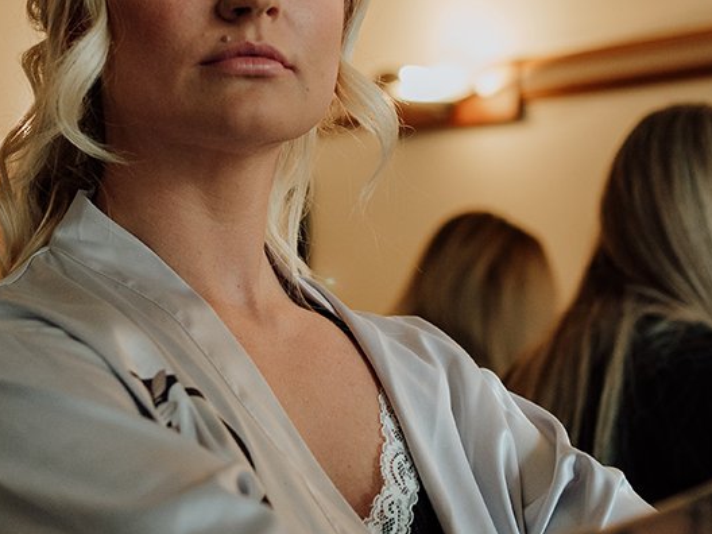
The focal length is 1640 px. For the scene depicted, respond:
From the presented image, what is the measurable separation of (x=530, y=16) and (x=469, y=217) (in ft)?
6.18

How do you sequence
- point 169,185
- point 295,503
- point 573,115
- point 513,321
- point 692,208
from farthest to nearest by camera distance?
1. point 573,115
2. point 513,321
3. point 692,208
4. point 169,185
5. point 295,503

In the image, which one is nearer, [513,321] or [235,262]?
[235,262]

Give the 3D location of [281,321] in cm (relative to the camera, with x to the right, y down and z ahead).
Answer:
(-6, 4, 132)

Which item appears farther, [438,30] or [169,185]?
[438,30]

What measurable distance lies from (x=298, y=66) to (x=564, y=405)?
115cm

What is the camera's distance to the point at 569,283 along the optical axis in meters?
4.77

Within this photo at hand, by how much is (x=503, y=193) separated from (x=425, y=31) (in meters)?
0.64

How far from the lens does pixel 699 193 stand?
2.44 metres

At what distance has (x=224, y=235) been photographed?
1285 millimetres

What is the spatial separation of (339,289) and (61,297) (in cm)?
451

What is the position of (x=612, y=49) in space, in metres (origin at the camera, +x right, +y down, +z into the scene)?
(0.71, -0.60, 4.49)

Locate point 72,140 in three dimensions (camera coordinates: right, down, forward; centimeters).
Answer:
(-21, -9, 123)

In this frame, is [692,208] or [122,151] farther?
[692,208]

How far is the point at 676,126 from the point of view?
8.20 ft

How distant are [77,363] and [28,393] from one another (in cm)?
6

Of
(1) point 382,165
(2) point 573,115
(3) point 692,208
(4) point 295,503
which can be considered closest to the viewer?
(4) point 295,503

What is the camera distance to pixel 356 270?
5.36 m

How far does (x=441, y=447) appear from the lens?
1.26 m

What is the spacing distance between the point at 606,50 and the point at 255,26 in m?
3.45

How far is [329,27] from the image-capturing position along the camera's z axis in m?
1.26

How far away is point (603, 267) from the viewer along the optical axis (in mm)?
2463

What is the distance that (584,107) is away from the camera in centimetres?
467
